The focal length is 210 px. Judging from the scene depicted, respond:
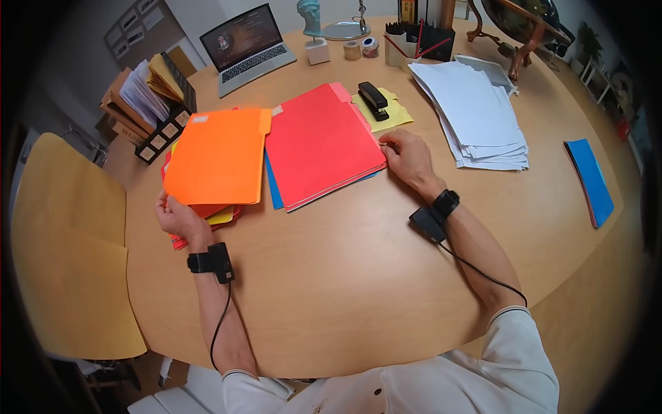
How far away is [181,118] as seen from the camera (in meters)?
0.531

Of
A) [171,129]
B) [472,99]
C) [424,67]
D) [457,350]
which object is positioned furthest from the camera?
[171,129]

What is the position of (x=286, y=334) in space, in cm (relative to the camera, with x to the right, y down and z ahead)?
(-8.7, 24.2, 33.6)

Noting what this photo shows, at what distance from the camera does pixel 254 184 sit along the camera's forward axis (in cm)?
40.3

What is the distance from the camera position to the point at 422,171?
0.347 meters

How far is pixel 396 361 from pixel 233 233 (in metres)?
0.415

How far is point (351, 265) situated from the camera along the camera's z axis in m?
0.364

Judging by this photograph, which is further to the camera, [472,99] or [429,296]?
[472,99]

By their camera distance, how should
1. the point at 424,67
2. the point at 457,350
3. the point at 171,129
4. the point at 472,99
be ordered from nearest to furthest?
the point at 457,350 → the point at 472,99 → the point at 424,67 → the point at 171,129

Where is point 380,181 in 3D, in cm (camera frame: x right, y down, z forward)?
(9.3, -4.5, 41.0)

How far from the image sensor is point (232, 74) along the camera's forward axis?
0.639 meters

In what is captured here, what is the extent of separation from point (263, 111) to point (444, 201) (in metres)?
0.484

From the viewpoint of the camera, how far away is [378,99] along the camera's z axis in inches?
16.98

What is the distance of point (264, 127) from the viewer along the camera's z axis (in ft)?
1.571

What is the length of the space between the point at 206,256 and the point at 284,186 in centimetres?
20.9

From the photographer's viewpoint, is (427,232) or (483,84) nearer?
(427,232)

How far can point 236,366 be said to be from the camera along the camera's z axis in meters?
0.259

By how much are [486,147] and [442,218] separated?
0.744ft

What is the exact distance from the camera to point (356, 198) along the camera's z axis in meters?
0.405

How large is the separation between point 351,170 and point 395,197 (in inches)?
4.00

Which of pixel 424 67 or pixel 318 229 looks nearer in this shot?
pixel 318 229

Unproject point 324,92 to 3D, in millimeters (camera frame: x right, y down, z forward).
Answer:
(-23, -294, 504)

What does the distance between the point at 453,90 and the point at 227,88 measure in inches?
28.28
